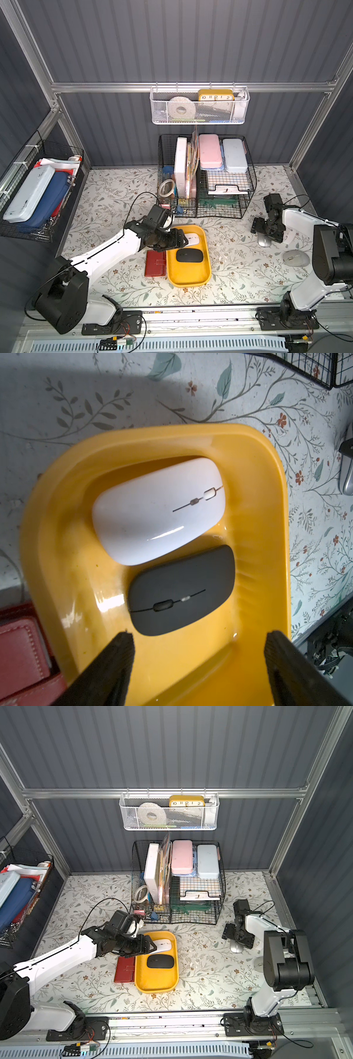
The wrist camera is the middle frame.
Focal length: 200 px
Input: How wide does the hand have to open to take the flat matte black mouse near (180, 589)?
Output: 5.6cm
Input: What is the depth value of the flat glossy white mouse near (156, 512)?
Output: 13.7cm
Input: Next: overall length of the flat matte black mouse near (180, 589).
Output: 10.2cm
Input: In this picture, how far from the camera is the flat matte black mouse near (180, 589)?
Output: 15.7cm
